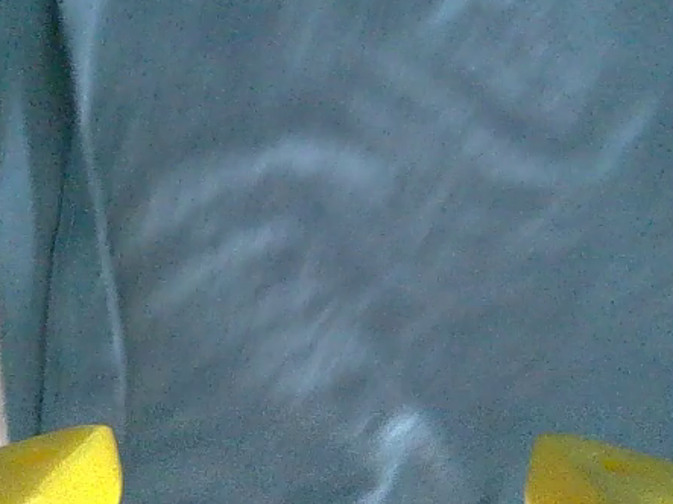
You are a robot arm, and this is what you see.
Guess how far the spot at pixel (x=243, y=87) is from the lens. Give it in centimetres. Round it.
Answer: 22 centimetres.
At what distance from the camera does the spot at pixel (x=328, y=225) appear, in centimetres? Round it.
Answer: 24 centimetres.
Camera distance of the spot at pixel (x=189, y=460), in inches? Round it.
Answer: 9 inches.
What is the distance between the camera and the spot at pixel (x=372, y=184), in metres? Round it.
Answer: 0.25 metres.
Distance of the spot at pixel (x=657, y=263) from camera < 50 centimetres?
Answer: Yes.
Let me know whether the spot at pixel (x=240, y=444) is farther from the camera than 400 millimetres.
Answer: No.
